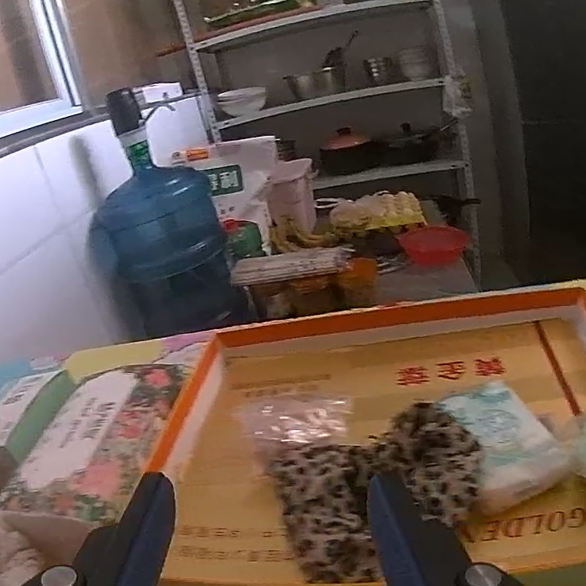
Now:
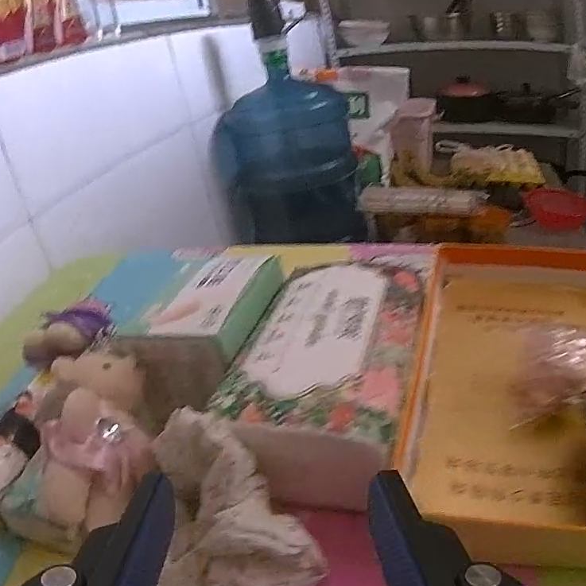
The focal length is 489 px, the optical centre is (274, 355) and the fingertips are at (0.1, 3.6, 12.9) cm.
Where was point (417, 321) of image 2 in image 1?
[161, 414]
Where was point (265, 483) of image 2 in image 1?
[36, 554]
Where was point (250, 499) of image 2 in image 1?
[19, 567]
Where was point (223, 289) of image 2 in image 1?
[17, 406]
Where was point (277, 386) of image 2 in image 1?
[33, 483]
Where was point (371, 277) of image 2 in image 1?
[128, 380]
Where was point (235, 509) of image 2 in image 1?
[5, 574]
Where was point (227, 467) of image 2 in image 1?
out of view
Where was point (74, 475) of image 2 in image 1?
out of view
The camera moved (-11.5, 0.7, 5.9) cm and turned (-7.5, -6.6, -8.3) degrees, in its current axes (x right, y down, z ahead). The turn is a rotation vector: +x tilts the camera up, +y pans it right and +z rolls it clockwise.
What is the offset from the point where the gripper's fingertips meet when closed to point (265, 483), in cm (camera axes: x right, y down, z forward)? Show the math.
In image 1: (36, 554)
Lens distortion: too large to triangulate
Depth ≈ 20.8 cm
Right of the camera = (x − centre x) × depth ÷ focal length = (265 − 274) × 20.8 ÷ 489 = -0.4 cm
Down from the camera = (y − centre y) × depth ÷ focal length = (483 − 355) × 20.8 ÷ 489 = 5.4 cm
From the fingertips = (right, down, depth) − fingertips = (-0.4, 5.4, 20.8) − (0.1, 3.6, 12.9) = (-0.5, 1.8, 7.9) cm
Is that point where the fingertips would close? no
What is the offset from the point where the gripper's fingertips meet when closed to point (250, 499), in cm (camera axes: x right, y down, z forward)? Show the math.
In image 1: (19, 567)
Lens distortion: too large to triangulate
Depth ≈ 18.9 cm
Right of the camera ≈ -1.0 cm
Down from the camera ≈ 5.7 cm
From the fingertips = (right, down, depth) − fingertips = (-1.0, 5.7, 18.9) − (0.1, 3.6, 12.9) = (-1.1, 2.1, 6.0) cm
Is that point where the fingertips would close? no
